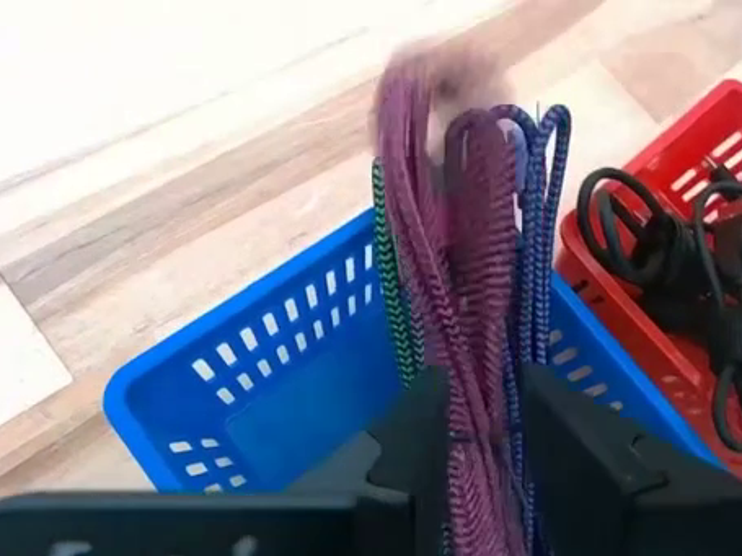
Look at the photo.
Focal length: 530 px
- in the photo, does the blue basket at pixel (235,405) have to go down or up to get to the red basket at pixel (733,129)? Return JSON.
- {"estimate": "up"}
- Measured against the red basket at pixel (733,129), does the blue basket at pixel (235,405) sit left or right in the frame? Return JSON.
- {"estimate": "left"}
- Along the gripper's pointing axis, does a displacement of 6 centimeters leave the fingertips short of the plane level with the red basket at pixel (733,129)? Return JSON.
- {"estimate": true}
